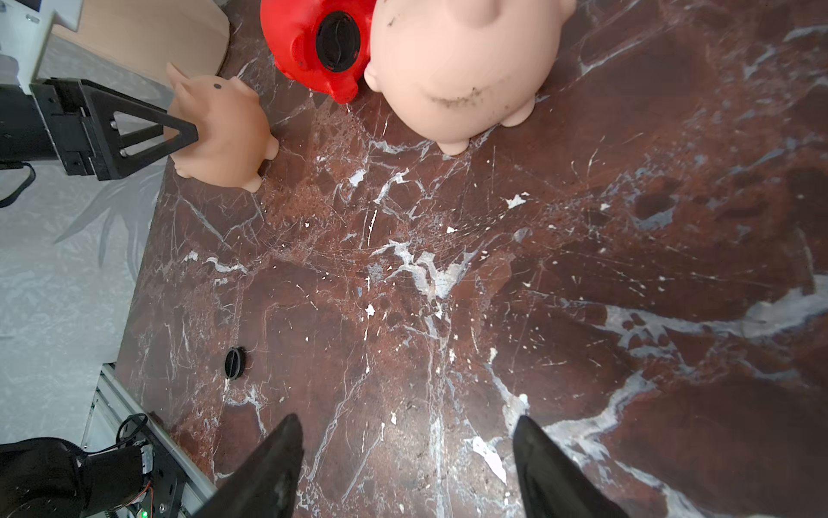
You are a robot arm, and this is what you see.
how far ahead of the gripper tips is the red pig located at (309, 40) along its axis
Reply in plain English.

23.8cm more.

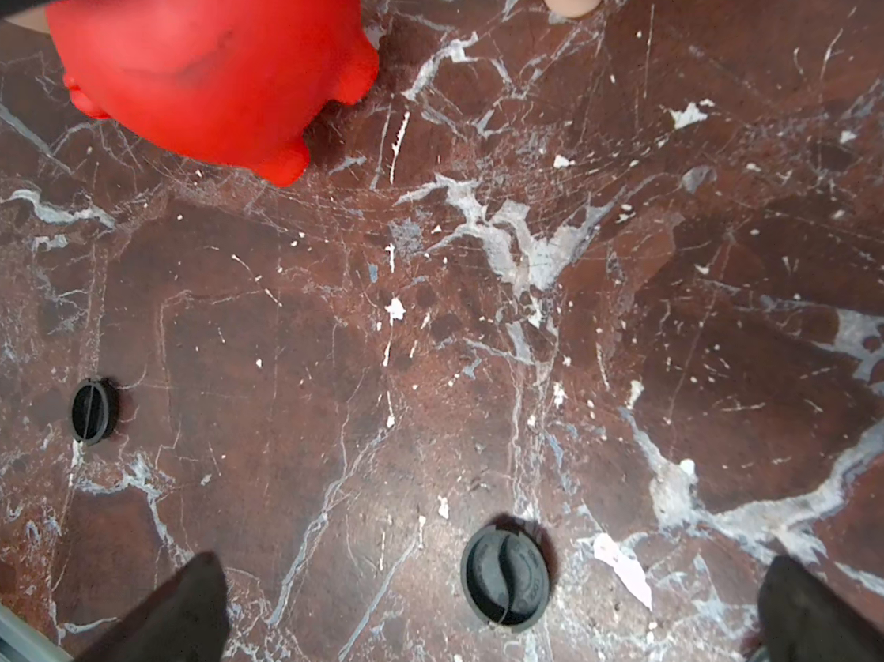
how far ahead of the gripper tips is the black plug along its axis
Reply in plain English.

7.5cm more.

